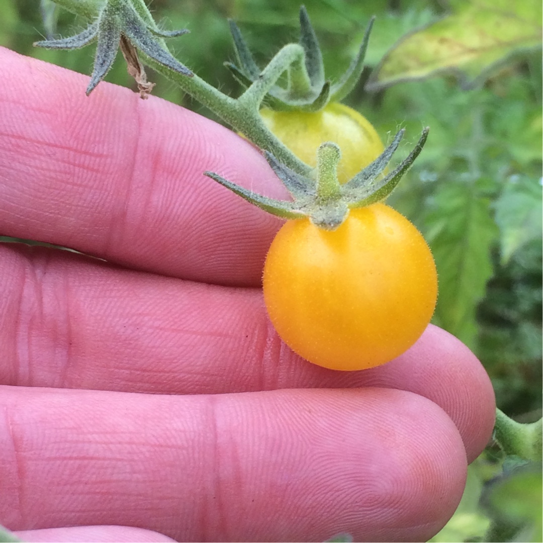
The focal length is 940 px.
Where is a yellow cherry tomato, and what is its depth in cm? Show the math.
Pixel: (351, 287)
Edge pixels: (265, 302), (436, 273)
Apparent size = √((436 − 265)² + (302 − 273)²) = 173 px
Physical size ≈ 2.1 cm
Depth = focal length × physical size ÷ apparent size = 940 × 2.1 ÷ 173 = 11.4 cm
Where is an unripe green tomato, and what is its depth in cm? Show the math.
Pixel: (327, 130)
Edge pixels: (262, 118), (382, 150)
Apparent size = √((382 − 262)² + (150 − 118)²) = 124 px
Physical size ≈ 1.8 cm
Depth = focal length × physical size ÷ apparent size = 940 × 1.8 ÷ 124 = 13.6 cm
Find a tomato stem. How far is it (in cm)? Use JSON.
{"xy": [328, 172], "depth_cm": 11.7}
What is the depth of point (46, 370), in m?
0.140
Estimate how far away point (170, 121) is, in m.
0.138
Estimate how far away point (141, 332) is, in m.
0.142
